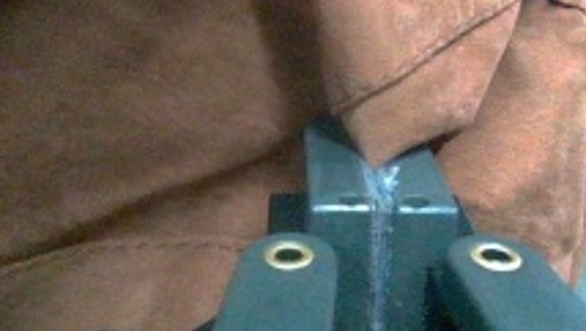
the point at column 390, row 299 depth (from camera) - 3.3 inches.
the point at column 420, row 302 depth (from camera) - 3.3 inches.
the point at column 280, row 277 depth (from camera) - 2.8 inches.
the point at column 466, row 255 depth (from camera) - 3.0 inches.
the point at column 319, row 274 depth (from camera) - 2.8 inches.
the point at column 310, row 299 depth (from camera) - 2.6 inches.
